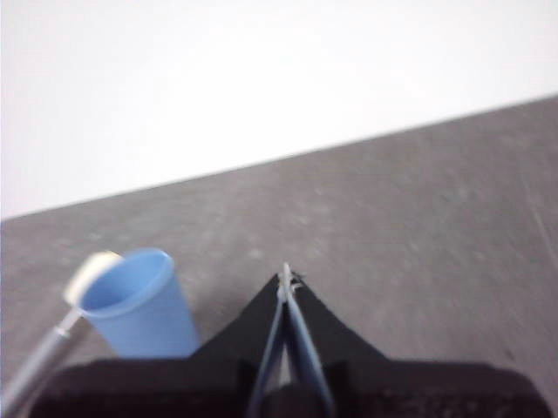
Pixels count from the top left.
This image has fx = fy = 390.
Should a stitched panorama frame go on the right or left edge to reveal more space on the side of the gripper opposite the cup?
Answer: right
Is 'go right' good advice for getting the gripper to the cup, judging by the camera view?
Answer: no
